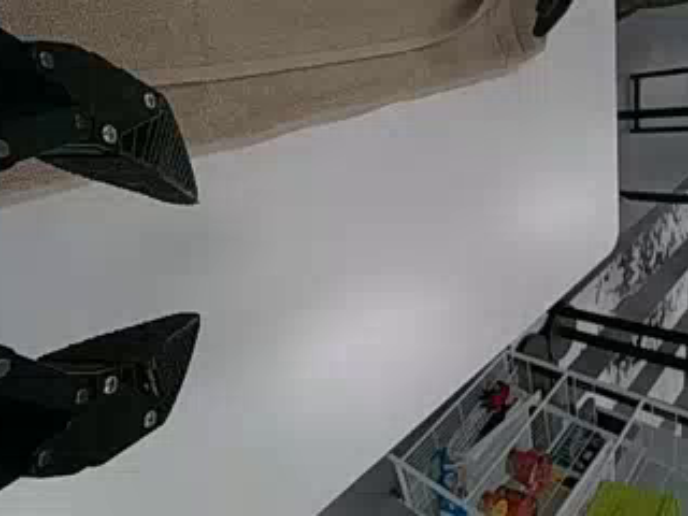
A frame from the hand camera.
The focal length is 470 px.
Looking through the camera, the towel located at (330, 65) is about 37.6 centimetres away.
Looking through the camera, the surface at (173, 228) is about 32.5 centimetres away.
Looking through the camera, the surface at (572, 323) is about 244.2 centimetres away.
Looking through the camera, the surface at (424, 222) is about 48.4 centimetres away.
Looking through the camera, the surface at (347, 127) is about 40.6 centimetres away.
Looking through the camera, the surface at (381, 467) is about 173.2 centimetres away.
